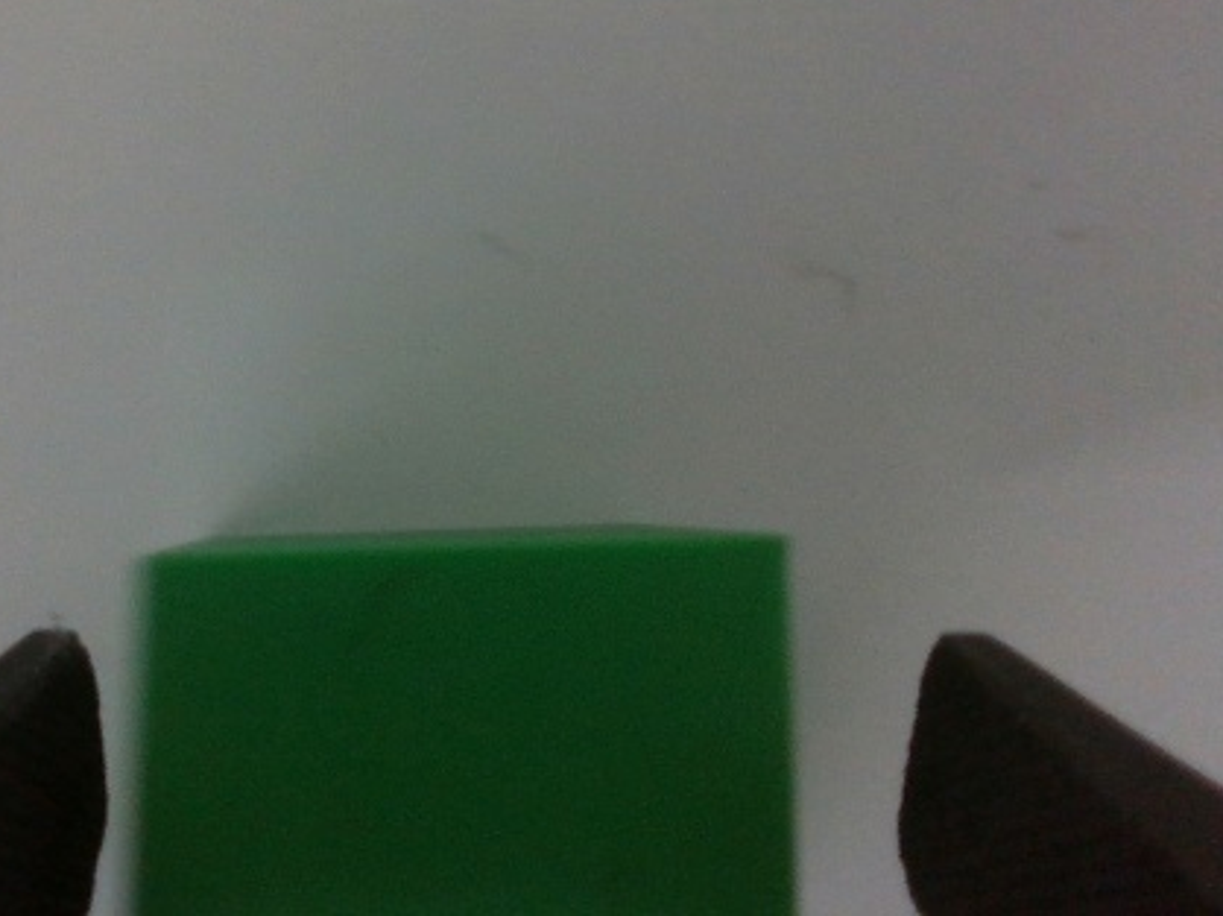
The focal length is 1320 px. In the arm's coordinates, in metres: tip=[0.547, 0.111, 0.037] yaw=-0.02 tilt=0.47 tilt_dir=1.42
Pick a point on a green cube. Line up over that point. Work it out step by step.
Green cube: at (466, 721)
Going straight down, the gripper lands at: (504, 739)
Offset right in the image ≈ -0.005 m
Offset up in the image ≈ 0.004 m
Image right, in the arm's axes = (cos(yaw), sin(yaw)) = (cos(-0.02), sin(-0.02)) = (1.000, -0.020)
Image up, in the arm's axes = (-sin(yaw), cos(yaw)) = (0.020, 1.000)
Move = offset right * image right + offset up * image up = -0.005 * (1.000, -0.020) + 0.004 * (0.020, 1.000) = (-0.005, 0.004) m
New position = tip + move = (0.547, 0.111) + (-0.005, 0.004) = (0.542, 0.115) m
Distance to move = sqrt((-0.005)^2 + 0.004^2) = 0.006 m
Already lined up (within 0.02 m)? 0.006 < 0.02, so yes
